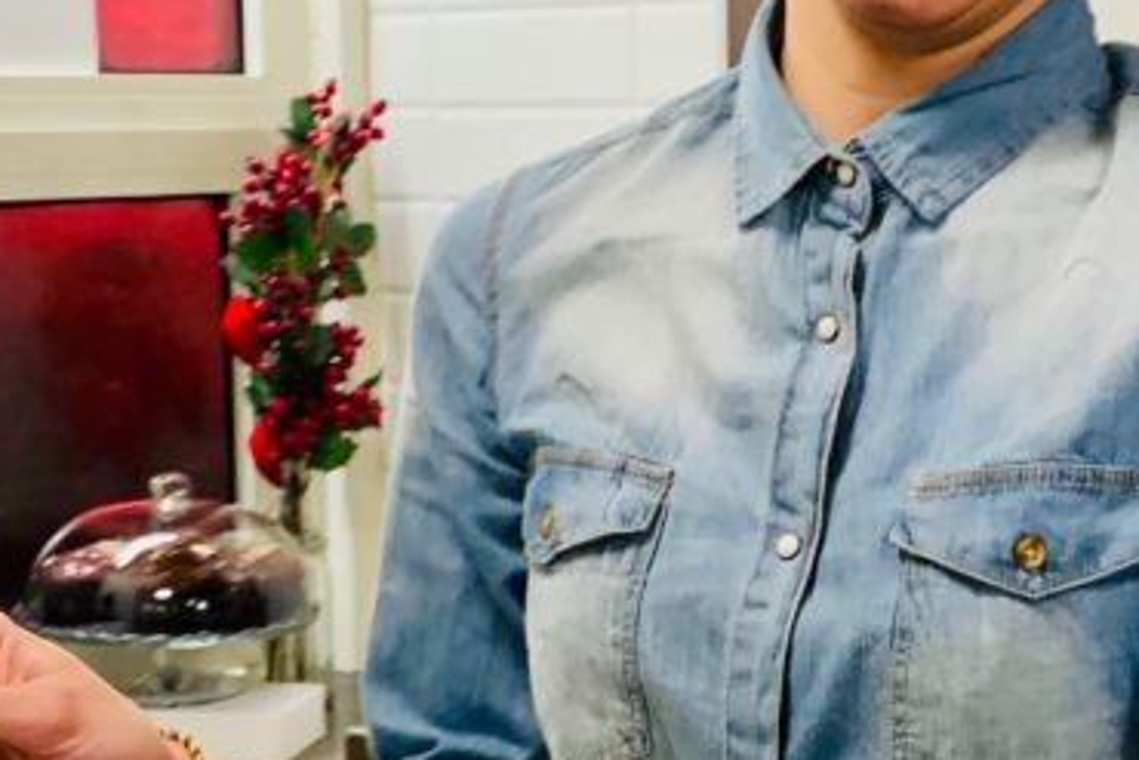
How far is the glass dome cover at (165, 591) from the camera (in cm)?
283.0
